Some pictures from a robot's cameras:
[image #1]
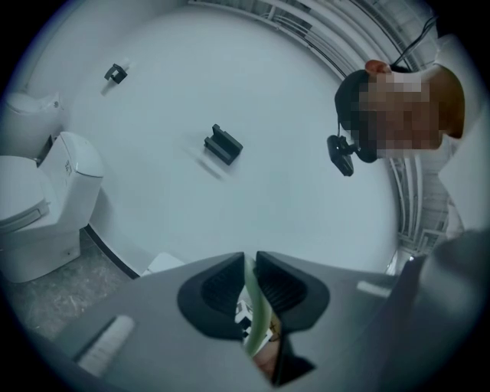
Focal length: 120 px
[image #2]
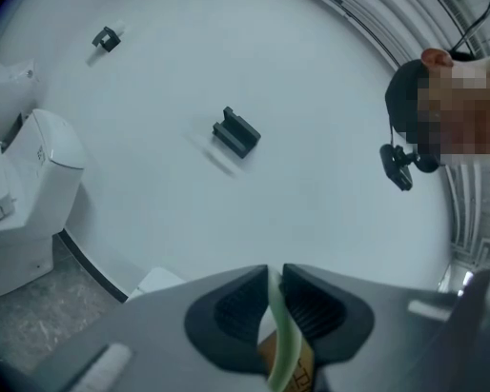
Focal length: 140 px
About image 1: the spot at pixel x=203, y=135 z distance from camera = 0.534 m
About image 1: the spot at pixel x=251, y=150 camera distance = 0.587 m
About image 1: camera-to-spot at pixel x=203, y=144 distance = 0.539 m
